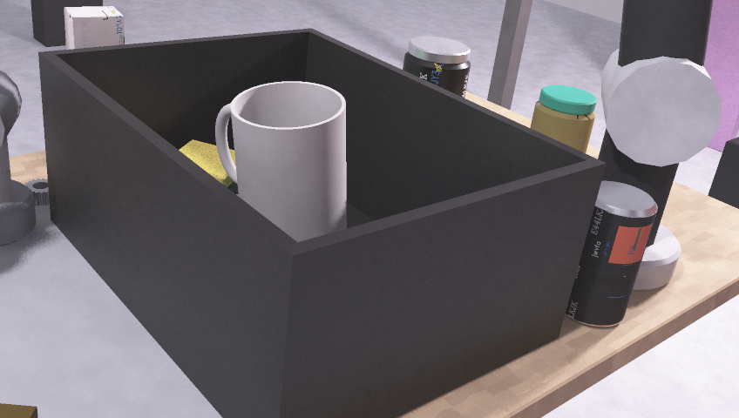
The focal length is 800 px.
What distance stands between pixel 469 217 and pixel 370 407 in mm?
151

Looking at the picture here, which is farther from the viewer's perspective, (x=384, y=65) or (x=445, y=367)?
(x=384, y=65)

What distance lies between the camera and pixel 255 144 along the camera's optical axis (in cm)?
59.4

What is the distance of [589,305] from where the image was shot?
28.31 inches

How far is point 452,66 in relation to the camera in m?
1.038

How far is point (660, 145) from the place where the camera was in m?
0.736

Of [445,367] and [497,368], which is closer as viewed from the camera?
[445,367]

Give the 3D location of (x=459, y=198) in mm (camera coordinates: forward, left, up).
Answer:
(542, -61, 7)

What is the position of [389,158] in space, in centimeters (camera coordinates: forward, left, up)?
(81.7, -2.1, 5.2)

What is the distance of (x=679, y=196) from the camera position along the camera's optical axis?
1.027m

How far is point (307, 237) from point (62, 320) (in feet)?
0.694

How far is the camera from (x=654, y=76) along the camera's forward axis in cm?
71.1

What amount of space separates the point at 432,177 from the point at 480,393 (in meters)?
0.229

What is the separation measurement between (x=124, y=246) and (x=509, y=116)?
2.412 feet

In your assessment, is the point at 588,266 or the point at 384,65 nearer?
the point at 588,266

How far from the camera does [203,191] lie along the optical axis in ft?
1.698

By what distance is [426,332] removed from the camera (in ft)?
1.864
